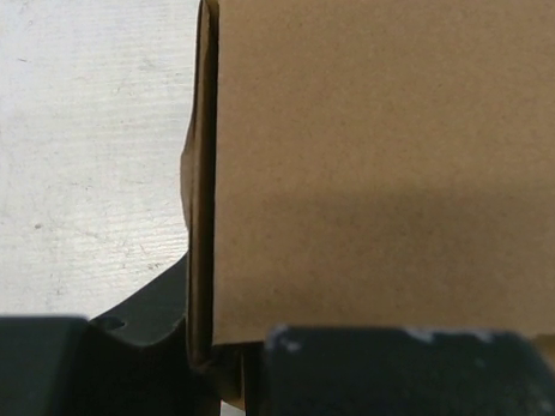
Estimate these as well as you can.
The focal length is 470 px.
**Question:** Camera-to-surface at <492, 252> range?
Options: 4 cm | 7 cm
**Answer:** 7 cm

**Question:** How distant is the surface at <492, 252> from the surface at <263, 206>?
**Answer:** 4 cm

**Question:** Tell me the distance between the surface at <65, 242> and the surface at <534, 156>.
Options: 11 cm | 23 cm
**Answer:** 23 cm

